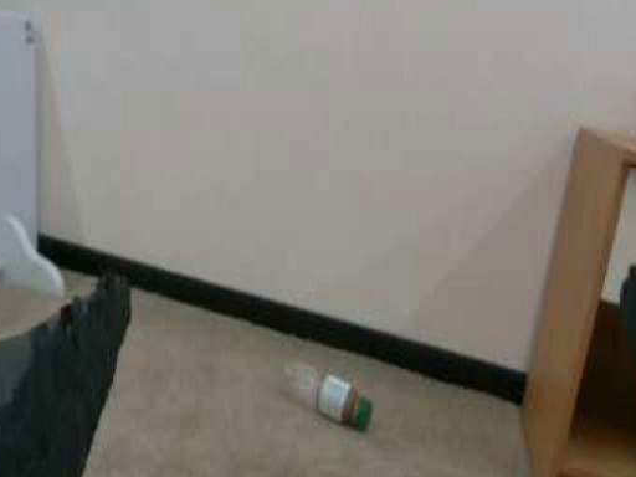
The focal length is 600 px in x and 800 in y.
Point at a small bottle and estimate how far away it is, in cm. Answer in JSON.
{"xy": [331, 394], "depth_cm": 105.5}
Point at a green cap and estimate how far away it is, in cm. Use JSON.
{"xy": [359, 419], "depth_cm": 104.8}
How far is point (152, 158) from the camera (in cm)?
127.7
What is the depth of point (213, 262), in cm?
131.2
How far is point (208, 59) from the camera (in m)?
1.201
